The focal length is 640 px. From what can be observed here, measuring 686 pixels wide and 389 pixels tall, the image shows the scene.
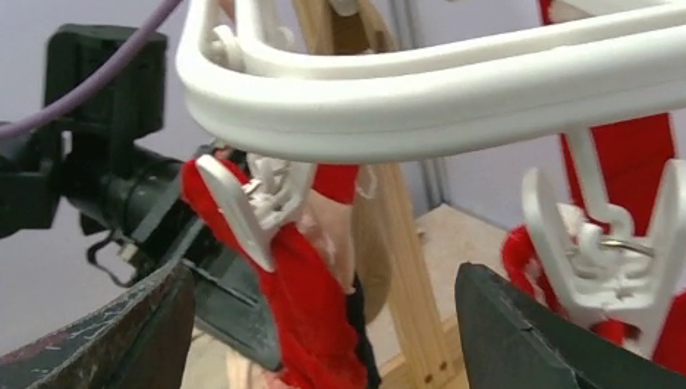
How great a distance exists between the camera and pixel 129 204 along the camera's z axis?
1.139ft

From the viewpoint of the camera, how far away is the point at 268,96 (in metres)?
0.110

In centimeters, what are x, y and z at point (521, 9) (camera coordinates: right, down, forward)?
(21.2, -22.0, 75.0)

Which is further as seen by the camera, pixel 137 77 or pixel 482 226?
pixel 482 226

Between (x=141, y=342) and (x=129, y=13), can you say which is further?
(x=129, y=13)

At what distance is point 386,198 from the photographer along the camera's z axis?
0.563 m

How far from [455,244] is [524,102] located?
832 mm

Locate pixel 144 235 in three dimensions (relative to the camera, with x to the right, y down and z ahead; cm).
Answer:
(-10.3, 2.1, 32.8)

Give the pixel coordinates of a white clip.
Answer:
(610, 244)

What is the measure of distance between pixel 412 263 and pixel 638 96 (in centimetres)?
50.3

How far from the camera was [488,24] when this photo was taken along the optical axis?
80.9 cm

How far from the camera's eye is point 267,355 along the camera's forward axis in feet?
0.950

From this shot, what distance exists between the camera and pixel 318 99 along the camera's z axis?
0.106 metres

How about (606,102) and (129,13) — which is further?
(129,13)

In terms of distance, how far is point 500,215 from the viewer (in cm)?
94.3

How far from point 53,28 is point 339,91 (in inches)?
28.31

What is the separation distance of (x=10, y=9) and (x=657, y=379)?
77.0 cm

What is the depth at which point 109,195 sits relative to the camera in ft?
1.159
